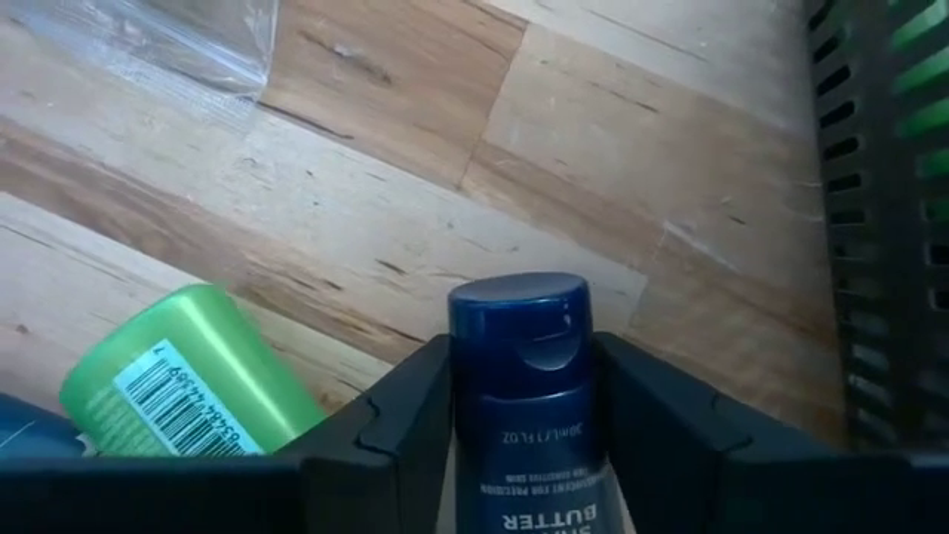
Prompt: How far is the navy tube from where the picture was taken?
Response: 8.7 centimetres

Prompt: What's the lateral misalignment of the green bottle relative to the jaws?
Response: 6.9 centimetres to the left

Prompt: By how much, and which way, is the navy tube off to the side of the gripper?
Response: 0.4 centimetres to the left

